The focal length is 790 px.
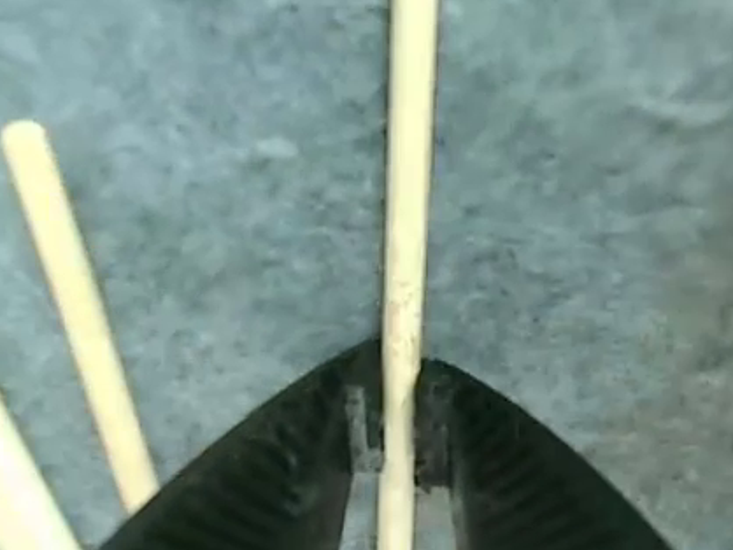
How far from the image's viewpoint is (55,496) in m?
0.14

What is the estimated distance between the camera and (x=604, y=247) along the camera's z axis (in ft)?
0.36

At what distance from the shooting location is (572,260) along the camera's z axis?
0.11 metres

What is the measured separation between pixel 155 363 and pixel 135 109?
38 mm

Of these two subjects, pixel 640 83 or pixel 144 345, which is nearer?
pixel 640 83

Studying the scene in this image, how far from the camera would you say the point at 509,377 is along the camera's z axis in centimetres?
12.0

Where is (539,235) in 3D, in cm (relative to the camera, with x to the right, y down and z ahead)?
(2.4, -0.6, 11.0)

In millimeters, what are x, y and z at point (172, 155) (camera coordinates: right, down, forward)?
(-26, -16, 110)

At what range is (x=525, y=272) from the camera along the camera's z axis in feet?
0.37

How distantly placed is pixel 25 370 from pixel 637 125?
96mm

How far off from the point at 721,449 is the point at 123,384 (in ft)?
0.30

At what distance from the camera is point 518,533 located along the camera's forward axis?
8.9 centimetres

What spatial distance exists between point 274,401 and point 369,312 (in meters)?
0.02

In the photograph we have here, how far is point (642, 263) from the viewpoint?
111 mm

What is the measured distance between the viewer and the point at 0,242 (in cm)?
11.7

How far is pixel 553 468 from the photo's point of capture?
9.7 cm

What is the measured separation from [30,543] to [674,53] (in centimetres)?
12.4

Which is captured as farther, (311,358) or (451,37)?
(311,358)

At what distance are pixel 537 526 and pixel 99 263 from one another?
70mm

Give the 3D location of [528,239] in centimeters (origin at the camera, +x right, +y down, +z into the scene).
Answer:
(2.3, -0.5, 11.1)
